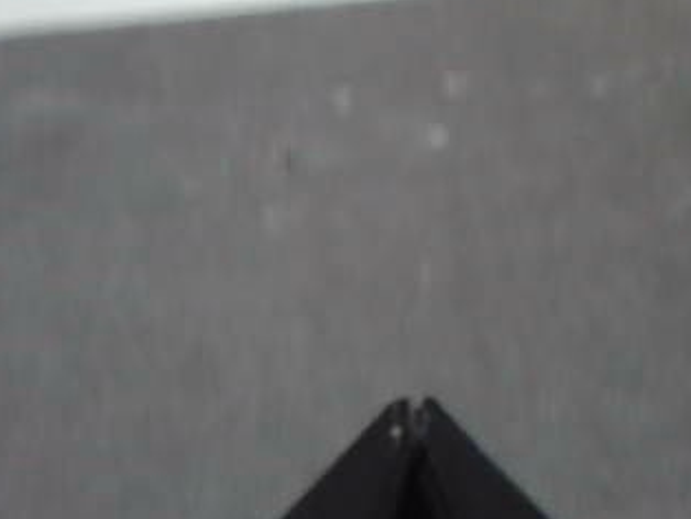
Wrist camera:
- How far away from the viewer does point <502, 311> sit? Report lengths in millimetres.
- About 367 millimetres
- What distance separates point <434, 326> from the camera? Report lengths in millimetres.
- About 364 millimetres
- Where along the depth axis is point <447, 139>, counting from the camera? Report lengths in millimetres.
- About 499 millimetres
- Judge whether point <456, 108> lies more than 370 millimetres away from the camera. Return a boolean.
- True
- What's the depth to point <313, 148>? Report lengths in millimetres.
- About 508 millimetres
